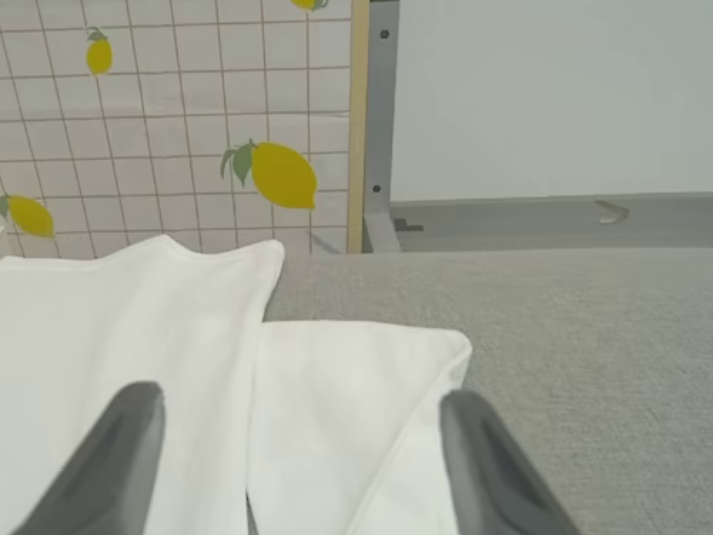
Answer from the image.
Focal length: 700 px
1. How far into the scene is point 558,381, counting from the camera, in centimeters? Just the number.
30.4
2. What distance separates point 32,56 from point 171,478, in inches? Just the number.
27.8
